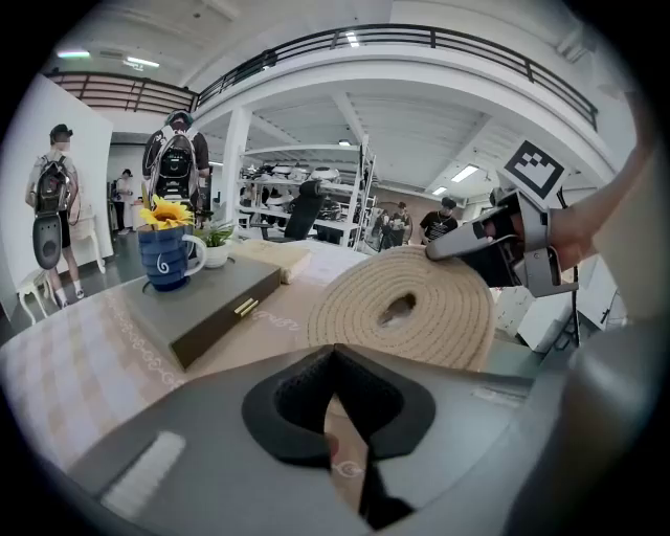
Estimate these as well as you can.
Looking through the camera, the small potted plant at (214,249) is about 24cm away.
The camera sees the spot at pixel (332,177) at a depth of 169cm.
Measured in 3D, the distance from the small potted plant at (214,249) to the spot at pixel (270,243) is 24cm.
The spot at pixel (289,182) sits 170cm from the camera.
